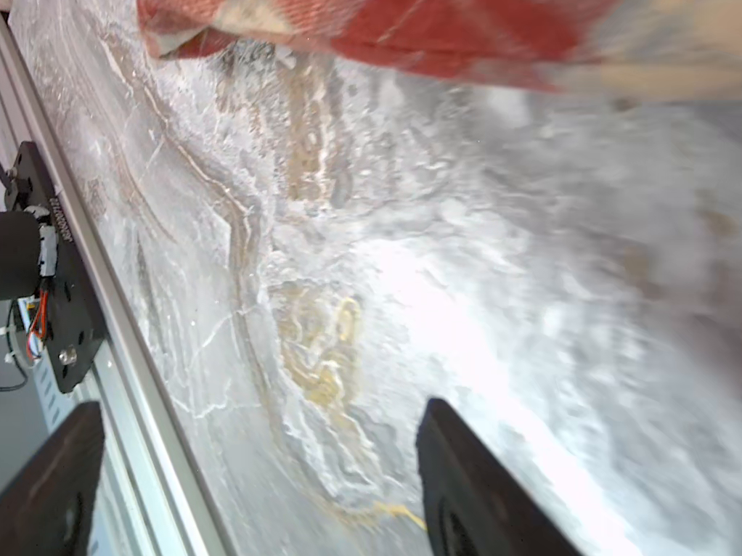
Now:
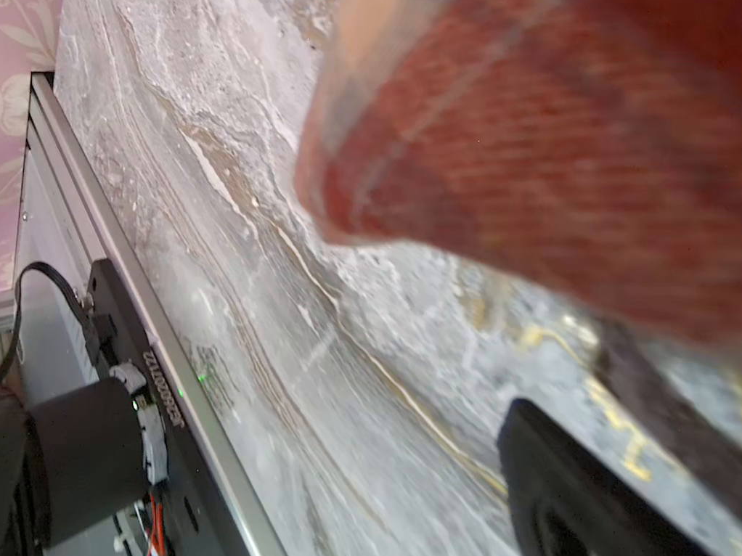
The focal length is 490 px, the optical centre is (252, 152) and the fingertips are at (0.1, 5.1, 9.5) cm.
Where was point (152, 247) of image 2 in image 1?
[68, 122]
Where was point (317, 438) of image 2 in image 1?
[148, 207]
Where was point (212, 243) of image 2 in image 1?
[107, 107]
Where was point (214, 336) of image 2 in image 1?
[99, 169]
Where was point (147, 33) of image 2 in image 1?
out of view
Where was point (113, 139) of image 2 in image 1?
[51, 50]
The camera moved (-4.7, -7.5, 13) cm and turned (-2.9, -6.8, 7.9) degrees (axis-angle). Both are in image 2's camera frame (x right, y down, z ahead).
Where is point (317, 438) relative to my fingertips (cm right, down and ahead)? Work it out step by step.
Match in image 1: (148, 207)
Lens distortion: small
Without the rotation = (148, 207) rotated by (2.9, 6.8, -7.9) degrees = (214, 191)
Shift in y = 191 - 438 = -247 px
Pixels from centre = 191 - 152 = 39 px
Depth = (focal length · move down - pixels from centre · move ahead) / shift = (490 · (-7.5) - 39 · 13) / (-247) = (-3675 - 507) / (-247) = -4182 / (-247) = 16.9 cm
Right of the camera ≈ 2.3 cm
Down from the camera ≈ 9.2 cm
From the fingertips = (right, down, depth) - fingertips = (2.3, 9.2, 16.9) - (0.1, 5.1, 9.5) = (2.2, 4.1, 7.4) cm
Between the fingers? no
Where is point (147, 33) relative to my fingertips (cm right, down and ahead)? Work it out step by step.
Match in image 1: out of view, so can't triangulate
Estimated depth ≈ 26.5 cm
Right of the camera ≈ -5.7 cm
Down from the camera ≈ -6.0 cm
From the fingertips = (right, down, depth) - fingertips = (-5.7, -6.0, 26.5) - (0.1, 5.1, 9.5) = (-5.8, -11.1, 17.0) cm
Between the fingers? no
